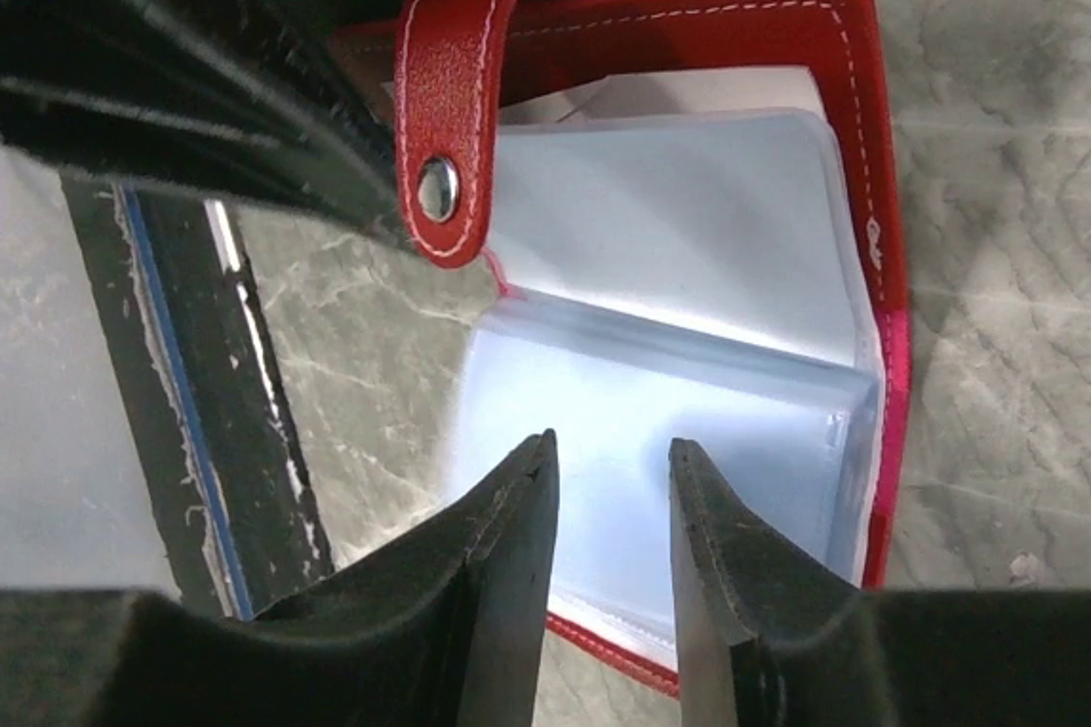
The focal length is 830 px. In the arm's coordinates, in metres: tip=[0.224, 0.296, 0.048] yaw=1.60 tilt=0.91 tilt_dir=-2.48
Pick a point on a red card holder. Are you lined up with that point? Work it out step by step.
Red card holder: at (482, 65)
Spot straight below the gripper: (655, 438)
Error right in the picture ≈ 0.004 m
Error up in the picture ≈ 0.064 m
Picture right, in the arm's axes = (cos(yaw), sin(yaw)) = (cos(1.60), sin(1.60)) = (-0.029, 1.000)
Picture up, in the arm's axes = (-sin(yaw), cos(yaw)) = (-1.000, -0.029)
Move = error right × picture right + error up × picture up = 0.004 × (-0.029, 1.000) + 0.064 × (-1.000, -0.029) = (-0.064, 0.002) m
Goal = tip + move = (0.224, 0.296) + (-0.064, 0.002) = (0.160, 0.298) m
Distance to move = √((-0.064)² + 0.002²) = 0.064 m
Lined up (within 0.02 m)? 0.064 ≥ 0.02, so no
